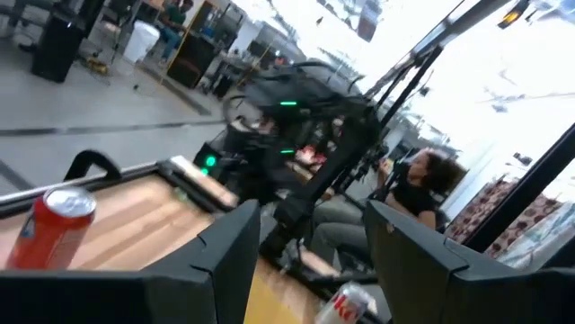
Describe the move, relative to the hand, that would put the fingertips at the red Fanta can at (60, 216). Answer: Left by 11.0 inches / down by 4.6 inches / forward by 7.9 inches.
